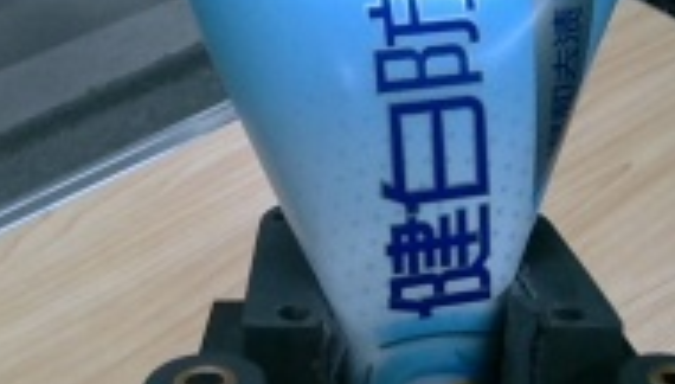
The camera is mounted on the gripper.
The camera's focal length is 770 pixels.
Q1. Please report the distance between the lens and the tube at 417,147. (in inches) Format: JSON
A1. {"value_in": 3.1}

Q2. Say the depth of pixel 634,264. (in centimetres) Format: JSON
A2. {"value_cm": 39.7}

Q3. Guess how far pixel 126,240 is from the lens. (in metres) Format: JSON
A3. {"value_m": 0.437}

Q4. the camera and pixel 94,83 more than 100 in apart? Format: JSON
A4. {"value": false}

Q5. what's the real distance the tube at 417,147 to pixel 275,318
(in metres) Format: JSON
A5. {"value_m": 0.023}

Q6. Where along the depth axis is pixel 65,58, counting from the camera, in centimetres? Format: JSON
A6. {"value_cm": 160.7}

